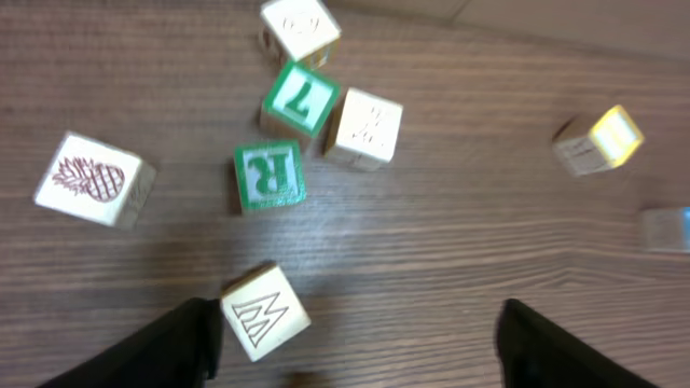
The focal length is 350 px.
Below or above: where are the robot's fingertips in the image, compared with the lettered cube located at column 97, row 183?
The robot's fingertips appear below the lettered cube located at column 97, row 183 in the image.
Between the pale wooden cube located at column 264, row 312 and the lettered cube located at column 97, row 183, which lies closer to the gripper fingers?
The nearer one: the pale wooden cube.
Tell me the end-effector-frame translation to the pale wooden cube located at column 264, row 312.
It's 35 mm left, 43 mm down and 46 mm forward in the gripper's frame.
